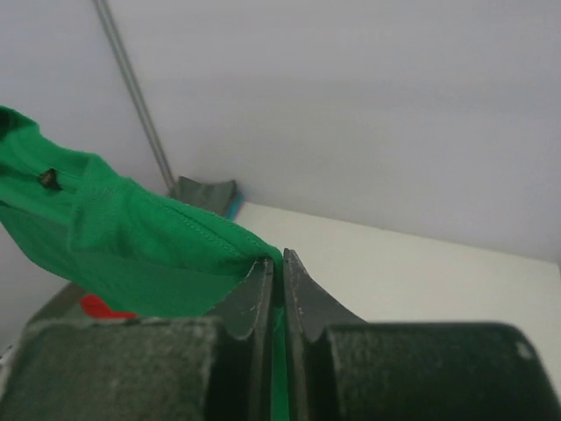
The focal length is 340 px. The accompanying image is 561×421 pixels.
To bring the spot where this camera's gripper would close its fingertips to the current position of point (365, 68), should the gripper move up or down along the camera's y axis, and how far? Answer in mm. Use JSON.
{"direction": "up", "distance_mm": 327}

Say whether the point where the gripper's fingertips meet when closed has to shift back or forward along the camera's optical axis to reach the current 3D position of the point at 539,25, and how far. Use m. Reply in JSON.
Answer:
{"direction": "forward", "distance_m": 0.411}

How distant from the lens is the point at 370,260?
2.858ft

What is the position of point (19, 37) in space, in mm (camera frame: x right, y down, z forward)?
(-584, -397, 757)

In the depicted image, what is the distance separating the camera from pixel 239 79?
2.856 feet

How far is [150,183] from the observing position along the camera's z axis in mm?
1183

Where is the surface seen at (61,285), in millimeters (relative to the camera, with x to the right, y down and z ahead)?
(-620, 198, 956)

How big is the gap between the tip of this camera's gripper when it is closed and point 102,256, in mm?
85

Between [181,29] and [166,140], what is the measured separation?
38.4cm

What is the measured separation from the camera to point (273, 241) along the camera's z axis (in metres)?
0.972

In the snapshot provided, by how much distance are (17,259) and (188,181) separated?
0.503m

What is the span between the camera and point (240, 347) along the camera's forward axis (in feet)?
0.142

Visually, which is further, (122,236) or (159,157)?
(159,157)

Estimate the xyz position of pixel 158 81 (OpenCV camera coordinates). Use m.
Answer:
(-0.360, -0.391, 0.992)

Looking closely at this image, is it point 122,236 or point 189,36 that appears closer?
point 122,236

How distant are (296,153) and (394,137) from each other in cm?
26.6

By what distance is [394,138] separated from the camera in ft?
2.579

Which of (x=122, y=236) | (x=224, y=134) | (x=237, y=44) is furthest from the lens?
(x=224, y=134)

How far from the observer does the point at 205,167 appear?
1.135 m

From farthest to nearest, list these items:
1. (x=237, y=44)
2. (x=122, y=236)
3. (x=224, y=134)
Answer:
1. (x=224, y=134)
2. (x=237, y=44)
3. (x=122, y=236)

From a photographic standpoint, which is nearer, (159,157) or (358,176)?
(358,176)

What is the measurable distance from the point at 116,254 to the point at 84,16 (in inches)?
38.77

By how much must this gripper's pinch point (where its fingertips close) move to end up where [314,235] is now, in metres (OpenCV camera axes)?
(0.094, 0.040, 0.823)

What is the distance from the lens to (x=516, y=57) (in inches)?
23.49

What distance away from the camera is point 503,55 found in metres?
0.604

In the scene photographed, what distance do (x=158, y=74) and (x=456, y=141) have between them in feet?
2.653

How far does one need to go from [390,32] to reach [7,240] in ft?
3.207
